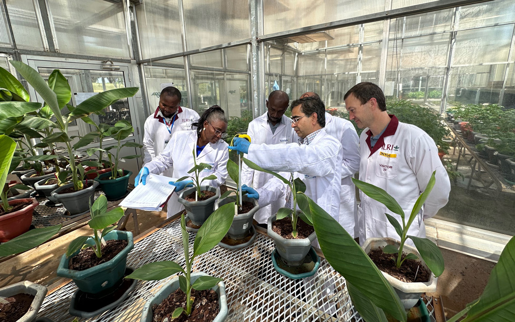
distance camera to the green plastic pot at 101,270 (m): 0.88
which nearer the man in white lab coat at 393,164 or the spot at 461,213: man in white lab coat at 393,164
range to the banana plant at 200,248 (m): 0.79
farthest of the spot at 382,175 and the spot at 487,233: spot at 487,233
